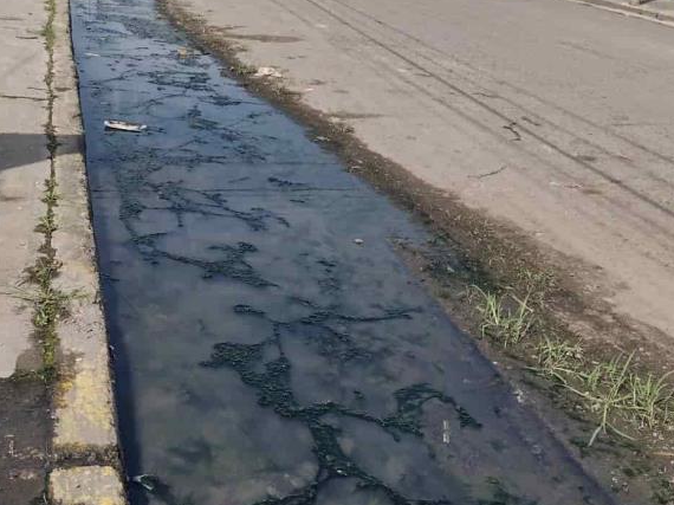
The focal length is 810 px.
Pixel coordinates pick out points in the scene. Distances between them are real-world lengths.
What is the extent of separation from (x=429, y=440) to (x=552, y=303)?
1496 mm

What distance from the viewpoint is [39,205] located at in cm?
469

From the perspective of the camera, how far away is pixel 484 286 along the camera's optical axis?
15.3ft

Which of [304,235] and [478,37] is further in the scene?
[478,37]

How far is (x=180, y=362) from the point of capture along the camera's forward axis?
3707 millimetres

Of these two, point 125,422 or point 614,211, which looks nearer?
point 125,422

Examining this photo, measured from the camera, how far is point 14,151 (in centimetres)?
548

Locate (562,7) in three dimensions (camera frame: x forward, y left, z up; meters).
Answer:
(19.78, -5.56, 6.04)

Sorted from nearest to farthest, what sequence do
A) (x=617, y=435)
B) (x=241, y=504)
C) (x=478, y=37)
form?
(x=241, y=504) < (x=617, y=435) < (x=478, y=37)

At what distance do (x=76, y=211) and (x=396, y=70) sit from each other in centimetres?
618

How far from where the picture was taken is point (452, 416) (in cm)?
350

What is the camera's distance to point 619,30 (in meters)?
16.4

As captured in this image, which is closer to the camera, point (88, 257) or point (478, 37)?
point (88, 257)

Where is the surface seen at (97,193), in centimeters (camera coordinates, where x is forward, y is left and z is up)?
(547, 163, 40)

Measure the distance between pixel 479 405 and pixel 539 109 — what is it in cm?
581

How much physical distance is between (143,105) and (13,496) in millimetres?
5494

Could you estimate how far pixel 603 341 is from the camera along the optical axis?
13.6 ft

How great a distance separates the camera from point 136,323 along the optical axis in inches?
157

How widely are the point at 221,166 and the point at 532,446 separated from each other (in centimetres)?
360

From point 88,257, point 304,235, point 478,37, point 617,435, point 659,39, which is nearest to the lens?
point 617,435

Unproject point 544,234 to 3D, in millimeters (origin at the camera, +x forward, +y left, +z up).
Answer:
(5397, -1387, 119)

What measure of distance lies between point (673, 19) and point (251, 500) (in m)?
19.2

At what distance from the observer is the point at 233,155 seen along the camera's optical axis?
6.42 m
